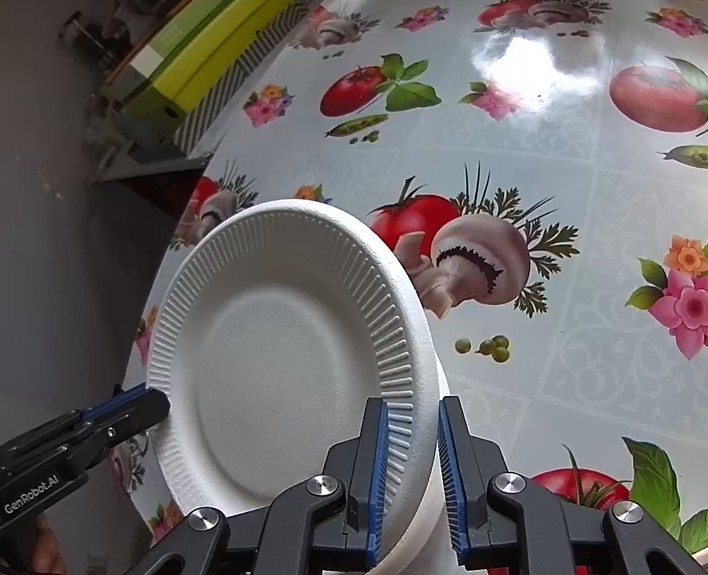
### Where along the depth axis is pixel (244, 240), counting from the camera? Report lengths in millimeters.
About 181 mm.

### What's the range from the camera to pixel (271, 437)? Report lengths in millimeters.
About 160 mm.

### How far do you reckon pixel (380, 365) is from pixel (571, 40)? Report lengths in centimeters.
About 27.5 cm.

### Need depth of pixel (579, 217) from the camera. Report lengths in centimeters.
About 16.3 cm.

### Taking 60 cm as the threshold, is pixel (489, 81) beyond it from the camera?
No.

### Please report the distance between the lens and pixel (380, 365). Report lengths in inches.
About 5.2 in.

